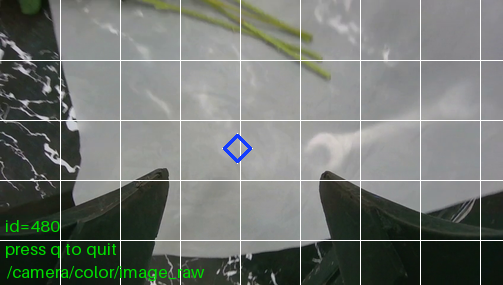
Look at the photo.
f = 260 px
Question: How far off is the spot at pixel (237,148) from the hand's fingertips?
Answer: 17.9 cm

